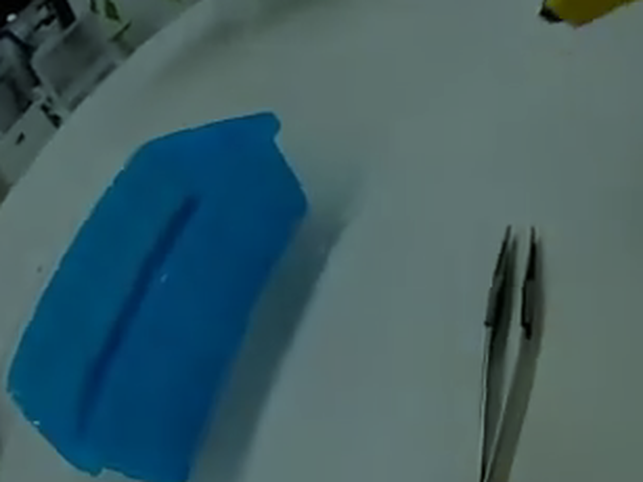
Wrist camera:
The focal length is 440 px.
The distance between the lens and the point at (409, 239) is 0.186 meters.
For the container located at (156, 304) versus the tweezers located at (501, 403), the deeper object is the container.
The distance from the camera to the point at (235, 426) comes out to 0.167 meters.
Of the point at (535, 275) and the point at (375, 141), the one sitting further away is the point at (375, 141).
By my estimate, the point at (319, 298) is 0.188 meters from the camera.
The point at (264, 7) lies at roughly 0.611 meters from the camera.
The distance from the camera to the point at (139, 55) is 0.877 meters.
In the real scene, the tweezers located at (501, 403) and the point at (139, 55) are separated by 1.010 meters, point to point.
